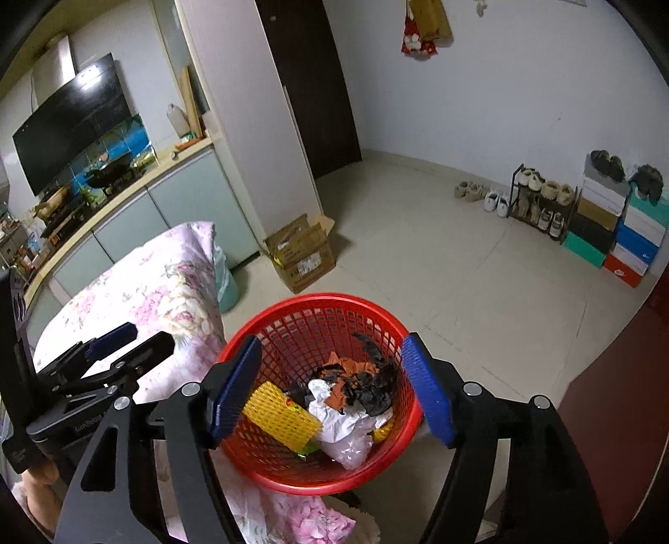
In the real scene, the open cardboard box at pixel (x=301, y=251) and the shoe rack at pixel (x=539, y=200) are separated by 132.9 centimetres, point to point.
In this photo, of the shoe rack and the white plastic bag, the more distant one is the shoe rack.
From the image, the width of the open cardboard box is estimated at 28.4 centimetres.
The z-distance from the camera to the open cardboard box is 113.8 centimetres.
